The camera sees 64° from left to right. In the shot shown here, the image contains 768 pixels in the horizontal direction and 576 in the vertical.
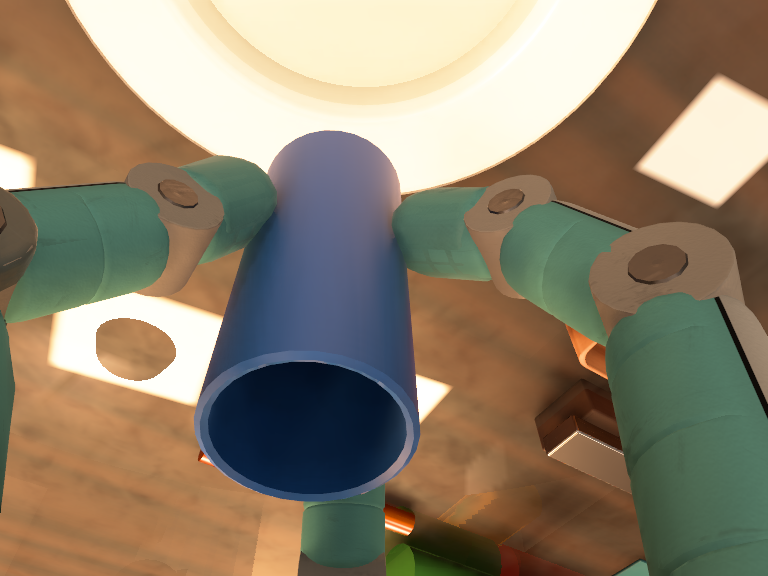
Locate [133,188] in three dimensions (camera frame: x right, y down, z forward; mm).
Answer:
(-47, -19, 115)

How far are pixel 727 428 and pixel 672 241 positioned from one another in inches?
1.45

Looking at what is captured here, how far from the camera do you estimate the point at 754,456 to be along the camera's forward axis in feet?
0.225

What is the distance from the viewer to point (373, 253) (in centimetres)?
13.5

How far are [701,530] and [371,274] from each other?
7.7cm

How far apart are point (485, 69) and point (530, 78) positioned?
21mm

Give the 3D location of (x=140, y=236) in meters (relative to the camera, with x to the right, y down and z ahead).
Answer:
(-0.043, -0.009, 0.110)

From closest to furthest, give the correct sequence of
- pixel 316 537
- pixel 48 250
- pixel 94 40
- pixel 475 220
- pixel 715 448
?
pixel 715 448
pixel 48 250
pixel 475 220
pixel 316 537
pixel 94 40

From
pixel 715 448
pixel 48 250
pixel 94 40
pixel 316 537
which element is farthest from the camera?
pixel 94 40

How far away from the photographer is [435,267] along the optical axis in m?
0.147

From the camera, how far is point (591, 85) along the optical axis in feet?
0.932

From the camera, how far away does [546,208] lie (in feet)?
0.402

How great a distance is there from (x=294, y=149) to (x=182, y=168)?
0.048m

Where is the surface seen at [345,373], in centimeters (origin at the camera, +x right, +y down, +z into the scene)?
(-1.0, 2.1, 15.4)

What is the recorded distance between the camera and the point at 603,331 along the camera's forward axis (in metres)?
0.107

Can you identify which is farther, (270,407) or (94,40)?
(94,40)

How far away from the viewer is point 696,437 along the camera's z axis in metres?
0.073

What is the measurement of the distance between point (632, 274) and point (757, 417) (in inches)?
1.21

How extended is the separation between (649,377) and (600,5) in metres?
0.233

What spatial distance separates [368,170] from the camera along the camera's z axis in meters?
0.166

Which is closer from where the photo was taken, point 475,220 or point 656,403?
point 656,403

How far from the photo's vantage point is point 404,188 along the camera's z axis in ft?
1.031
